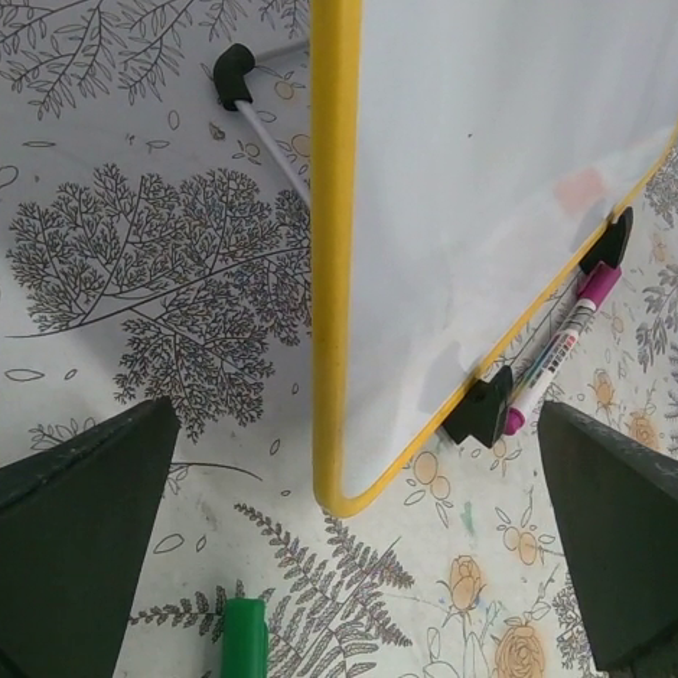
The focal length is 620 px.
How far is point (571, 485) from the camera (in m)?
0.127
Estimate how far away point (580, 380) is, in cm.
30.9
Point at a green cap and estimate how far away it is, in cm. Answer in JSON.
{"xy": [241, 638], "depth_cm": 16.7}
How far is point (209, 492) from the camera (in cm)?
18.1
